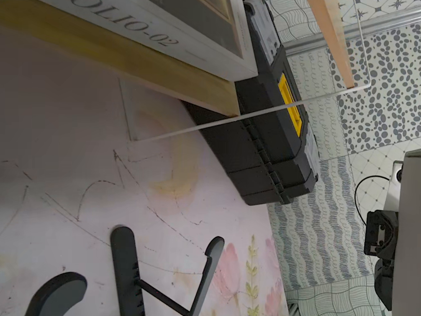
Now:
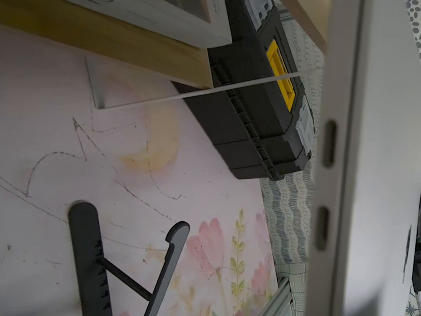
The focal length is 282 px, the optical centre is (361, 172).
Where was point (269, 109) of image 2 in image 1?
[281, 135]
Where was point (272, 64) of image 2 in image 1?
[282, 94]
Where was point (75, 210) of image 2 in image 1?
[116, 233]
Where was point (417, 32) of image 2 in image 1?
[407, 60]
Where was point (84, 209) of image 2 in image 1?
[123, 233]
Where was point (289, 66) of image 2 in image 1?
[295, 96]
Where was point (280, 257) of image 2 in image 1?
[288, 283]
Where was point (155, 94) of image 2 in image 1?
[177, 127]
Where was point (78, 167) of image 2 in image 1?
[117, 194]
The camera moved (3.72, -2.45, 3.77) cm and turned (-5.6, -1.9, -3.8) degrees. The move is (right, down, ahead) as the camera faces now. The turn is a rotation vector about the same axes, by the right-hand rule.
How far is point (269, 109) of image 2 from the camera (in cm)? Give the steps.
Same point in image 1: (281, 135)
Lens distortion: small, but non-square pixels can throw off triangulation
Depth by eye: about 54.2 cm
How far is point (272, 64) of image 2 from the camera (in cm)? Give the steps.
Same point in image 1: (282, 94)
Lens distortion: small, but non-square pixels can throw off triangulation
Depth by eye: about 51.7 cm
